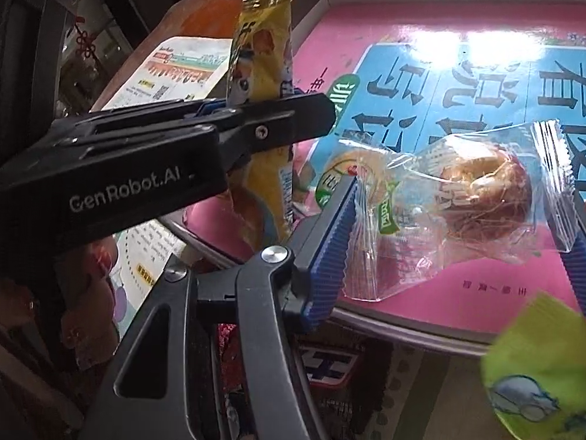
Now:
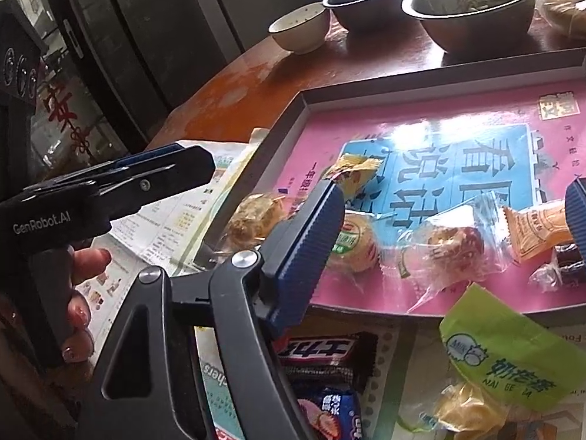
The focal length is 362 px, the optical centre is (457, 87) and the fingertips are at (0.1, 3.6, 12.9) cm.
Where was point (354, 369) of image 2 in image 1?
[354, 401]
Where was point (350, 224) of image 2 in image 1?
[362, 167]
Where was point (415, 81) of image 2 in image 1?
out of view
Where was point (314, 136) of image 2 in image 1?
[329, 33]
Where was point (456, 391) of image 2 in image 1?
out of view
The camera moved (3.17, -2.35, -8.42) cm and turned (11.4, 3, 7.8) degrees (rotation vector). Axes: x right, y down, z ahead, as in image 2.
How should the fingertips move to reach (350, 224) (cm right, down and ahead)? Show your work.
Match in image 1: (362, 167)
Lens distortion: too large to triangulate
Estimated depth ≈ 21.1 cm
Right of the camera ≈ -6.8 cm
Down from the camera ≈ 8.6 cm
From the fingertips = (right, down, depth) − fingertips = (-6.8, 8.6, 21.1) − (0.1, 3.6, 12.9) = (-6.9, 5.0, 8.2) cm
Between the fingers? no
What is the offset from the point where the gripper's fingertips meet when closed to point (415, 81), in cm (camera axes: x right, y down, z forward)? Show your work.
Match in image 1: out of view, so can't triangulate
Estimated depth ≈ 34.7 cm
Right of the camera = (x − centre x) × depth / focal length = (415 − 457) × 34.7 / 362 = -4.0 cm
Down from the camera = (y − centre y) × depth / focal length = (81 − 87) × 34.7 / 362 = -0.6 cm
From the fingertips = (right, down, depth) − fingertips = (-4.0, -0.6, 34.7) − (0.1, 3.6, 12.9) = (-4.1, -4.2, 21.8) cm
Between the fingers? no
